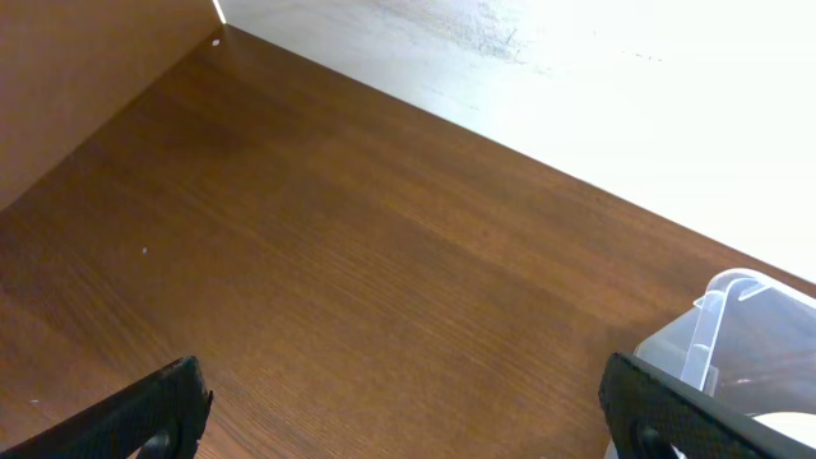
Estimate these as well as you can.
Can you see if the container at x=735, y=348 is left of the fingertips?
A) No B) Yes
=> A)
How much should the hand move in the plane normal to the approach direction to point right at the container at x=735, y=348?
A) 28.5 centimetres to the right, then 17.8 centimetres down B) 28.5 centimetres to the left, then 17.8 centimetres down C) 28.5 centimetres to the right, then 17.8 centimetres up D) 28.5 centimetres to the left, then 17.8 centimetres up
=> A)
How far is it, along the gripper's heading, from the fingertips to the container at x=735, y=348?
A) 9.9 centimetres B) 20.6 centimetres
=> B)
